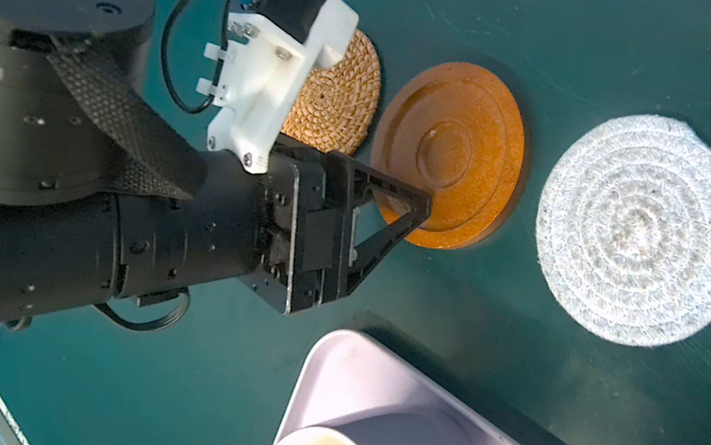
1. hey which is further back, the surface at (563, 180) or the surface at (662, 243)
the surface at (563, 180)
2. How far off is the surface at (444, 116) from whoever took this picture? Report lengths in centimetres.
31.3 centimetres
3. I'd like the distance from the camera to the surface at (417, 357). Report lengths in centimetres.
31.6 centimetres
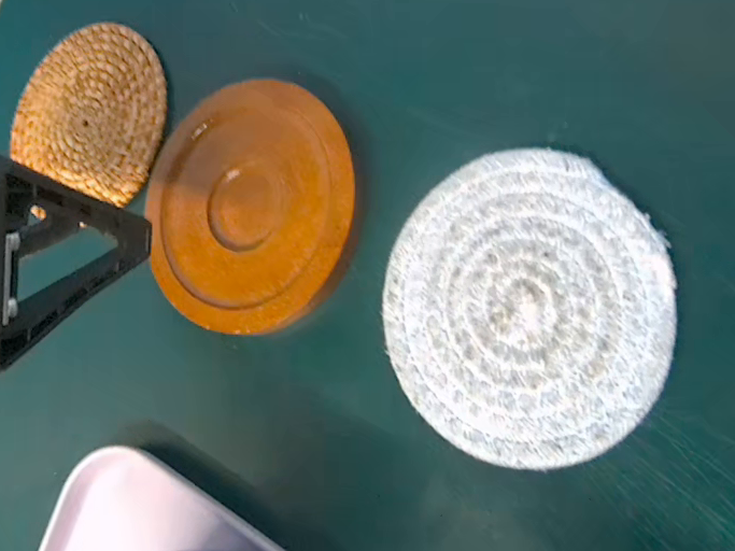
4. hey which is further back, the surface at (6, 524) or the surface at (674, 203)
the surface at (6, 524)
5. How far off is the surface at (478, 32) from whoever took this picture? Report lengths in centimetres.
30.2 centimetres
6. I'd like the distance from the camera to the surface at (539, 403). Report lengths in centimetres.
26.8 centimetres
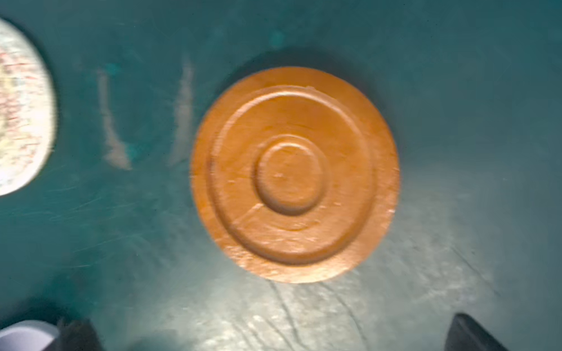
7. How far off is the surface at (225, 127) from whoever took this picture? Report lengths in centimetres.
20.1 centimetres
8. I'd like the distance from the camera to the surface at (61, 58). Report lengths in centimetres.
21.1 centimetres
